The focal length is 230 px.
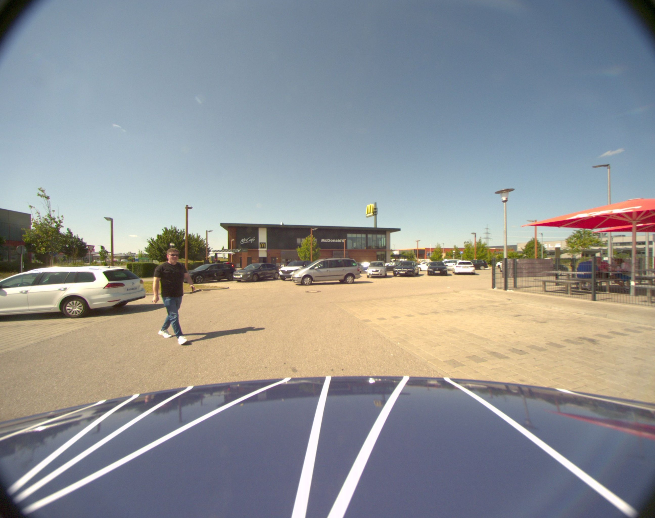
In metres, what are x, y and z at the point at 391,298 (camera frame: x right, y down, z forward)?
(2.48, 1.47, 9.15)

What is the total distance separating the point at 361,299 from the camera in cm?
921

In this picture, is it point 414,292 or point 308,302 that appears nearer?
point 308,302

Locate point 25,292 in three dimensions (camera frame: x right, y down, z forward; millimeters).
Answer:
(-8552, 875, 6476)

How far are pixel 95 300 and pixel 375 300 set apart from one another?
8.88 meters

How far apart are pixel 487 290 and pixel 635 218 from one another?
5080 mm

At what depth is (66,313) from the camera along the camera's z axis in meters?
6.57

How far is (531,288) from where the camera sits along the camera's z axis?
11.6 meters

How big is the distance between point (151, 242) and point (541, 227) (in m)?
38.5

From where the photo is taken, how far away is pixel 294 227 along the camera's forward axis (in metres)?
50.0

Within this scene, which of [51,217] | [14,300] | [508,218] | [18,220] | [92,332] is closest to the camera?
[92,332]

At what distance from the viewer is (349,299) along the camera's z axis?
9344 mm

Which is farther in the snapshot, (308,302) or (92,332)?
(308,302)

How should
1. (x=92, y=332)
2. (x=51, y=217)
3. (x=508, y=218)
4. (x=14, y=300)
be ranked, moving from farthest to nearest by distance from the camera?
1. (x=51, y=217)
2. (x=508, y=218)
3. (x=14, y=300)
4. (x=92, y=332)

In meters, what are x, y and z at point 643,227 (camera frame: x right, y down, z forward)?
(11.56, -1.25, 8.45)

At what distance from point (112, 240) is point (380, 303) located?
2711 cm

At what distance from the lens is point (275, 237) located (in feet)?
166

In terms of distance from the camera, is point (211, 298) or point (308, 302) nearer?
point (308, 302)

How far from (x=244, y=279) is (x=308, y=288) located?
569 cm

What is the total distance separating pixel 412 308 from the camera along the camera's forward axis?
7371 mm

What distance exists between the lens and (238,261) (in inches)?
1919

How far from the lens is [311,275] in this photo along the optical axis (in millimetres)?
14545

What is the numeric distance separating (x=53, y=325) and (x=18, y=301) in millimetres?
1102
